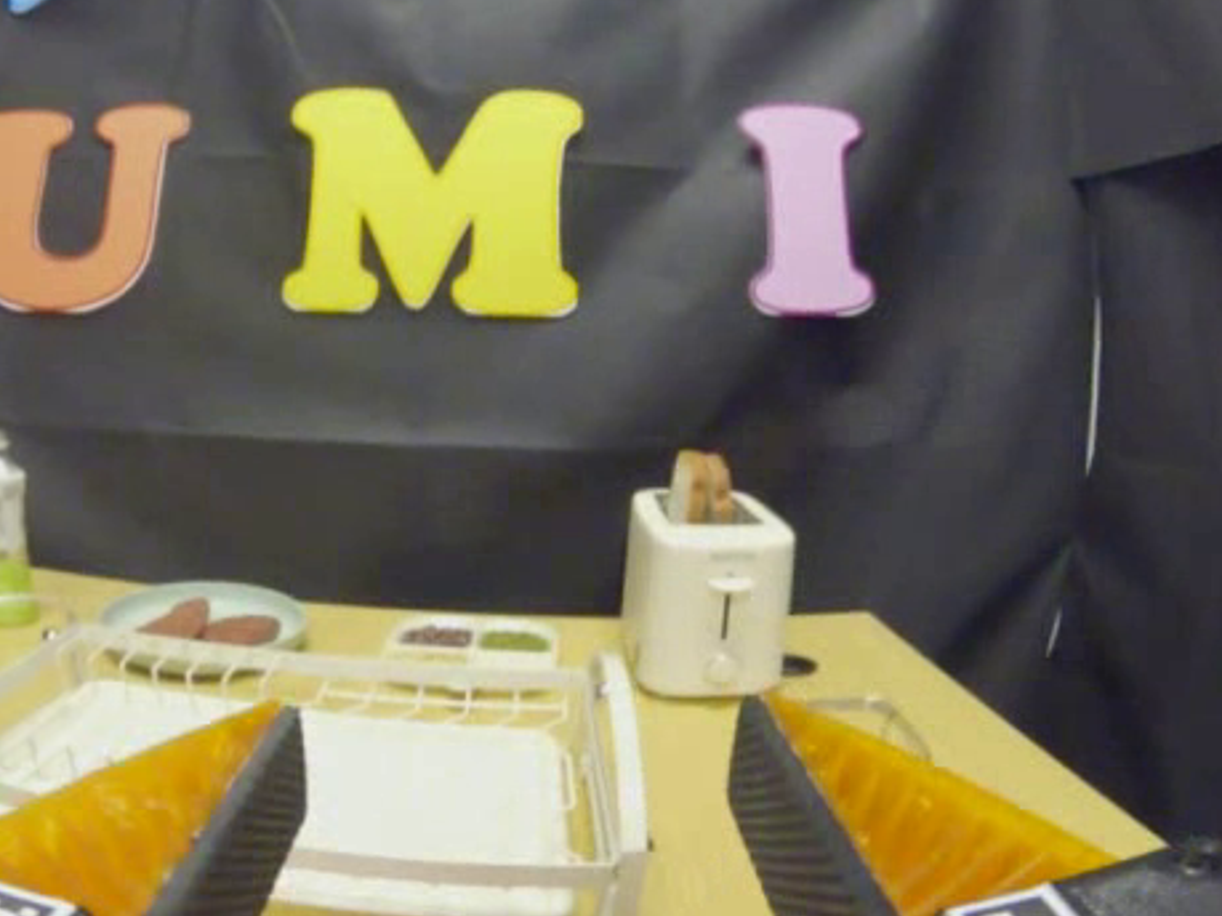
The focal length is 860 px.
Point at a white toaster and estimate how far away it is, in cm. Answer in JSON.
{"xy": [704, 611], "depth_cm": 65.7}
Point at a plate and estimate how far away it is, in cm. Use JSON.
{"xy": [243, 597], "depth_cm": 82.4}
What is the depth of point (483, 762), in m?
0.51
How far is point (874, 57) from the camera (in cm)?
101.7
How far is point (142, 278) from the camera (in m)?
0.93
